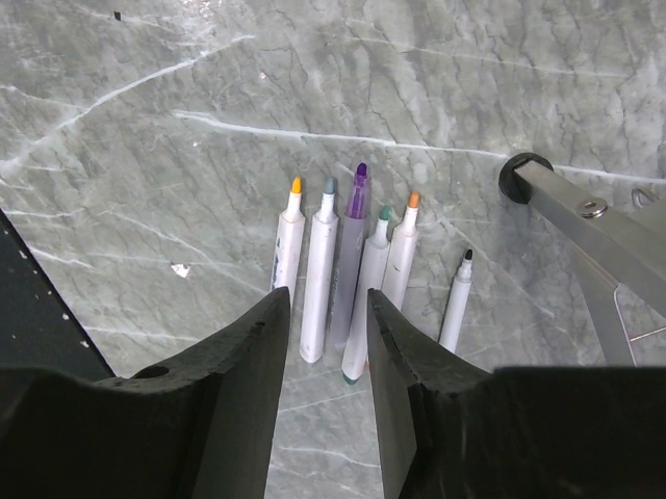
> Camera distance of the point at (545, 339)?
240 mm
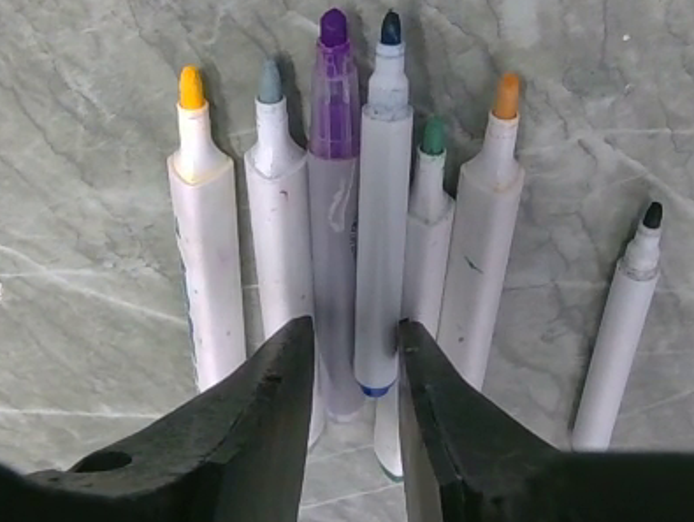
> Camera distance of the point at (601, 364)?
166 mm
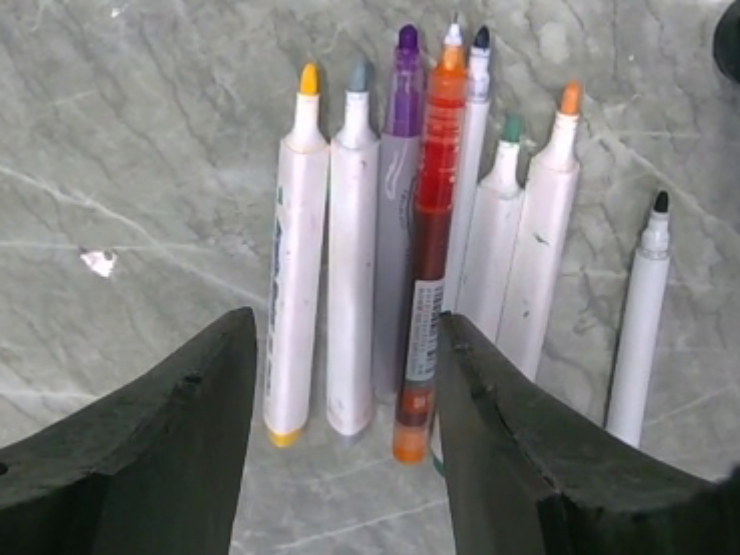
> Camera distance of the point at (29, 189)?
208 mm
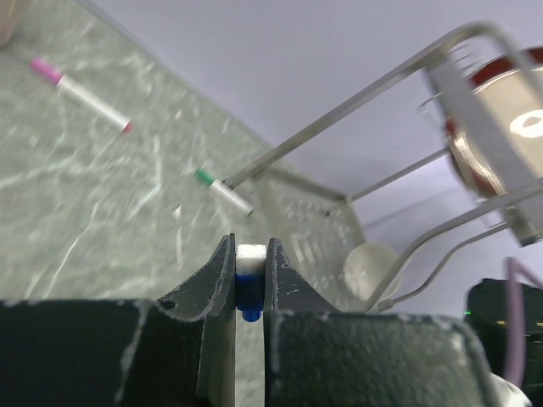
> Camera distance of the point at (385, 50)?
629 mm
